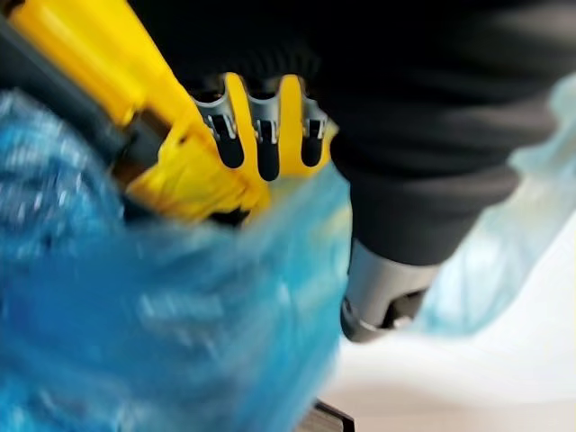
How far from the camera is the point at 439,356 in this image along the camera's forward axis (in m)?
0.47

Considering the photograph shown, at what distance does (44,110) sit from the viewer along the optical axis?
5.88 inches

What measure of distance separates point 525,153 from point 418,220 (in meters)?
0.22

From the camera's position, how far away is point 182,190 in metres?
0.14

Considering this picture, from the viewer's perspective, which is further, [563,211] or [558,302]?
[558,302]

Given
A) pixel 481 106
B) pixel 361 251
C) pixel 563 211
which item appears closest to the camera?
pixel 481 106

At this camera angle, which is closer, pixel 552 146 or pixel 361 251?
pixel 361 251

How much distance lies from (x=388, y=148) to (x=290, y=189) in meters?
0.10

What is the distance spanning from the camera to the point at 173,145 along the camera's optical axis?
0.13 metres

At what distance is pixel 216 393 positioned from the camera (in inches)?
7.37

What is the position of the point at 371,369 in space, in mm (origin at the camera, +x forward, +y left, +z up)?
(528, -146, -283)

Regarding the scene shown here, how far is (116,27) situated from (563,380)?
0.82m

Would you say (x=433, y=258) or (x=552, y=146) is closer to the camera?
(x=433, y=258)

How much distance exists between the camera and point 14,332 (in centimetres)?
11.4

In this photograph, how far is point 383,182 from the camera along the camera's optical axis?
0.219ft

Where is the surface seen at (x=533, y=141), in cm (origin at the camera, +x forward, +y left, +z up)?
(6.0, -5.3, 1.8)

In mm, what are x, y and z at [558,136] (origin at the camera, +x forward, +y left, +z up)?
(210, -203, 67)

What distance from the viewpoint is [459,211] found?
6.9 centimetres

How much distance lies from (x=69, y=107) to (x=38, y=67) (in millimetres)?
22

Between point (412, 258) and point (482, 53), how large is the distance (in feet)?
0.20

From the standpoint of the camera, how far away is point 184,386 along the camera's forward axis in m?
0.18

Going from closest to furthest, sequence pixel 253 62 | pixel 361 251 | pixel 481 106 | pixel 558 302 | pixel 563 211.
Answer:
pixel 481 106
pixel 253 62
pixel 361 251
pixel 563 211
pixel 558 302

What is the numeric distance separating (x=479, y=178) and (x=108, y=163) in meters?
0.14
